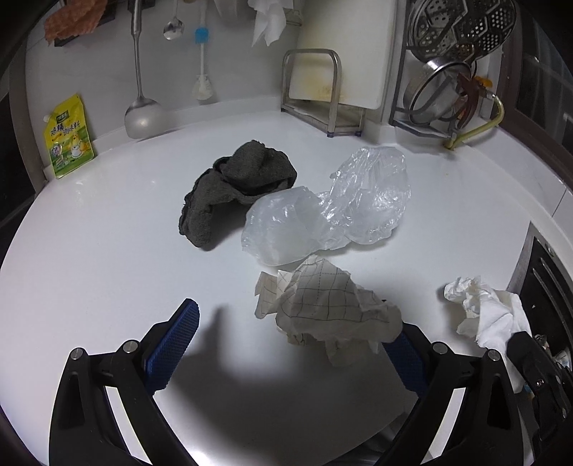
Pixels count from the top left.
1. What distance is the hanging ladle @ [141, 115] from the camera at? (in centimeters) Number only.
31.3
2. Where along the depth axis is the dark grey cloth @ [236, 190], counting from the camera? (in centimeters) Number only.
15.3
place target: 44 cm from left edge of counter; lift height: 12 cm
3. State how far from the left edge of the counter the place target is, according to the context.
The place target is 44 cm from the left edge of the counter.
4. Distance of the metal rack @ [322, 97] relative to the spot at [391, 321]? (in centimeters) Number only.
40.6
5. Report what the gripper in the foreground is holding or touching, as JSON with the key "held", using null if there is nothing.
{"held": "crumpled off-white paper or cloth"}
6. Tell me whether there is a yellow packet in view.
Yes, there is.
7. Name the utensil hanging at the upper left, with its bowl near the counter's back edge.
A metal ladle
